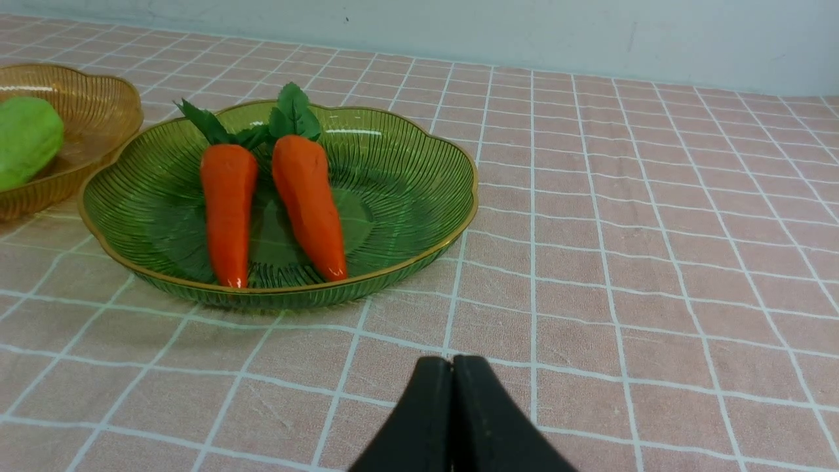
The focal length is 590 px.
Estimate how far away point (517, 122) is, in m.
0.584
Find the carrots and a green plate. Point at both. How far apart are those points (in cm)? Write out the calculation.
Carrots: at (309, 199), depth ≈ 38.9 cm
Green plate: at (406, 170), depth ≈ 46.0 cm
Gap in the image plane ≈ 6.7 cm
Depth gap = 46.0 − 38.9 = 7.1 cm
Total distance = √(gap in the image plane² + depth gap²) = √(6.7² + 7.1²) = 9.8 cm
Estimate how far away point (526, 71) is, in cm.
70.4
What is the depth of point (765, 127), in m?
0.609
